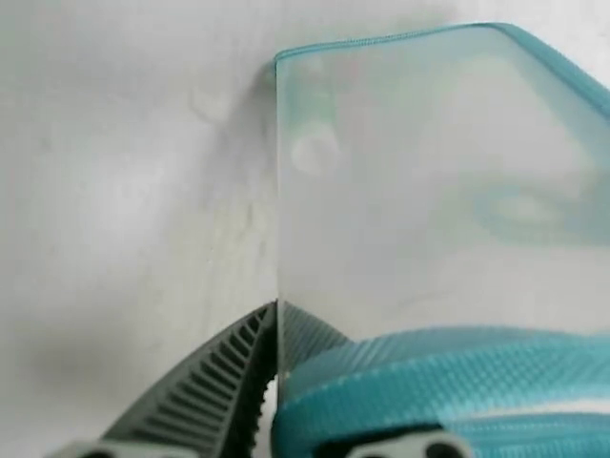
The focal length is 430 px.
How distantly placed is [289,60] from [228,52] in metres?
0.034

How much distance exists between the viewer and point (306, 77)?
0.212m

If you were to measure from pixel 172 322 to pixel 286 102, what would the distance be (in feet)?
0.490

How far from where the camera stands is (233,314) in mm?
263

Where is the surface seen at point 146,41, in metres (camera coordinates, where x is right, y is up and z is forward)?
(-0.085, 0.102, 0.233)

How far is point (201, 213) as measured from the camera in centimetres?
25.2

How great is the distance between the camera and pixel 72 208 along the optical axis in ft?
0.826

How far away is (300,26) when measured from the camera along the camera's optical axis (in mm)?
231

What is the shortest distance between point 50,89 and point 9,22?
4.1cm

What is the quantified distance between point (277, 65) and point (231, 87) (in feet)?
0.093

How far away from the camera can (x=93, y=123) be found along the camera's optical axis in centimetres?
24.2

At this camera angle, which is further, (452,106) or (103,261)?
(103,261)

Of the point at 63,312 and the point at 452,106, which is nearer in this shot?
the point at 452,106

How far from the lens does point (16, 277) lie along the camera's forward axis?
26.1 cm

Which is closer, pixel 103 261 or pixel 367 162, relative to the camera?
pixel 367 162

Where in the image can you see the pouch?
[411, 191]

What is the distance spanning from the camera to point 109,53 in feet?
0.770

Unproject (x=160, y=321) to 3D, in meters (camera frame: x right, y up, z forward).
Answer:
(-0.088, -0.055, 0.265)
